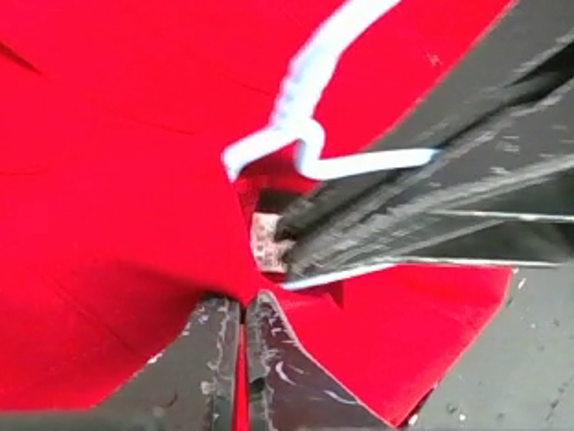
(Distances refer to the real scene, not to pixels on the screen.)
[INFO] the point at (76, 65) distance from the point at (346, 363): 17.8cm
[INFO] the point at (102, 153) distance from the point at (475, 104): 18.0cm
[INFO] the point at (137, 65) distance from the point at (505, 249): 18.1cm
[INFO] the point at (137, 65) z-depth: 30.3cm
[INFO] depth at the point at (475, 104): 15.3cm
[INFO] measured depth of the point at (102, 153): 29.1cm
